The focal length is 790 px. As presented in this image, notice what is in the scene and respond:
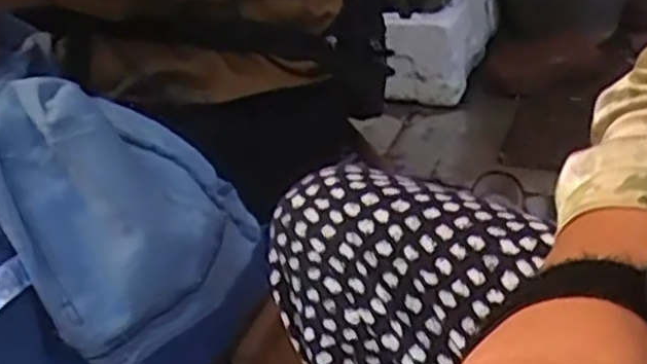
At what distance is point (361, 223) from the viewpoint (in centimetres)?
51.9

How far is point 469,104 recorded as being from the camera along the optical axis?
59.60 inches

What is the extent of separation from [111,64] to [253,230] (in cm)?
21.8

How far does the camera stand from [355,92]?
0.87m

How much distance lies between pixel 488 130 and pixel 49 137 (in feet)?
3.12

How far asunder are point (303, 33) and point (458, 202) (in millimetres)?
322

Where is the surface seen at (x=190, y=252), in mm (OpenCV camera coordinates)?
(-111, 59, 665)

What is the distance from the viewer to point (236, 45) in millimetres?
751

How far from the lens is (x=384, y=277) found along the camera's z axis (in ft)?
1.65

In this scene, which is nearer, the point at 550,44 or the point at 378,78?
the point at 378,78

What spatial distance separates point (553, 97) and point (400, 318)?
112.8 centimetres

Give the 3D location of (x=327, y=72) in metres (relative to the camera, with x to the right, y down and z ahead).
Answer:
(0.004, -0.111, 0.797)

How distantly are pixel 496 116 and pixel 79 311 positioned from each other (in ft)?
3.29

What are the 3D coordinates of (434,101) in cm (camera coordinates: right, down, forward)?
(21.5, -15.6, 152.9)

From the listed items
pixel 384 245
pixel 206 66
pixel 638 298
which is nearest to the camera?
pixel 638 298

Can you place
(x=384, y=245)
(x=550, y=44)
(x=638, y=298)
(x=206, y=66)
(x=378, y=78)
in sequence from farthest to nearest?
1. (x=550, y=44)
2. (x=378, y=78)
3. (x=206, y=66)
4. (x=384, y=245)
5. (x=638, y=298)

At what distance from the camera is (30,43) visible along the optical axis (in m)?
0.89

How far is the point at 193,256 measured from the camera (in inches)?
26.33

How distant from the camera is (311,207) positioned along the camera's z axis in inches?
21.33

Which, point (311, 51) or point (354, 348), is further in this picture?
point (311, 51)

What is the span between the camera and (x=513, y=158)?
4.496 ft

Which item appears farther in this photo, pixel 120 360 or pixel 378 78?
pixel 378 78

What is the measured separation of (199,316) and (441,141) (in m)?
0.82
